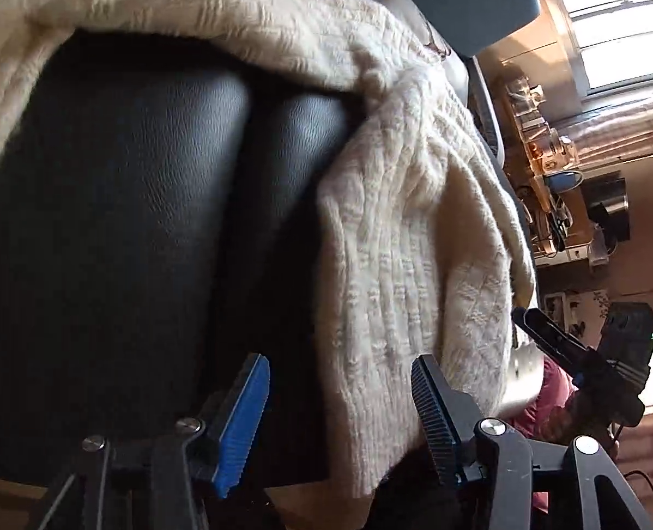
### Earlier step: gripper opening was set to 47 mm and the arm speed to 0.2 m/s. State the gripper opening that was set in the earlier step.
47 mm

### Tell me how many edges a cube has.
A cube has 12 edges.

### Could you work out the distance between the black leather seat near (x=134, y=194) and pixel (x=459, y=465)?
Approximately 14.1 centimetres

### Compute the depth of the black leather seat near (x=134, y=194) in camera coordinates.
Approximately 11.4 centimetres

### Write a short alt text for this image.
Blue-tipped gripper fingers beside a cream knit blanket on black leather furniture.

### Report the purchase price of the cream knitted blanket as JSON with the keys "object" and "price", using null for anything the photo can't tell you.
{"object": "cream knitted blanket", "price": null}

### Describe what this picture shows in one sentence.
A gripper with blue-padded fingers is held near a cream knitted blanket draped over black leather furniture, with a cluttered surface and a bright window in the background.

